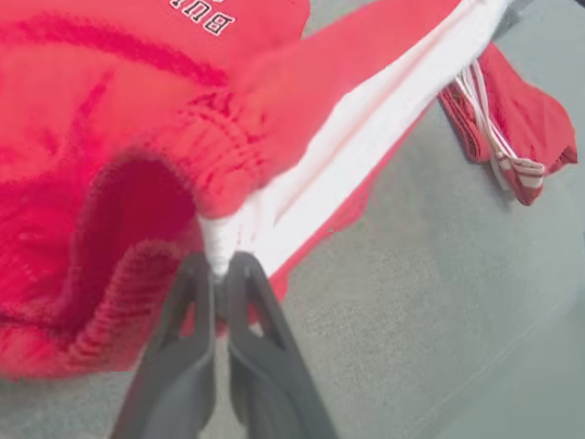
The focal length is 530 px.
- The spot at pixel 506,288 further away than the spot at pixel 34,117? (Y/N)
- Y
- How far from the camera would you say the spot at pixel 358,257 is? I need it in cm. A rough figure will do.
- Somewhere near 33 centimeters.
- Can you estimate how far the table at 462,265 is from the spot at pixel 506,288? I need it in cm. A rough figure will do.
- I get 6 centimeters.
- Quick one: depth of the spot at pixel 29,229? I need it in cm. A rough figure will do.
- Close to 17 centimeters.
- What is the distance between the camera and the table at 462,265? I need it in cm. A rough figure will do.
- The depth is 42 centimeters.
- Tell me the distance from the viewpoint to the spot at pixel 385,349. I need it in cm. A rough figure will do.
- Estimated at 31 centimeters.
- Quick one: depth of the spot at pixel 417,146? I need it in cm. A rough figure will do.
- About 45 centimeters from the camera.
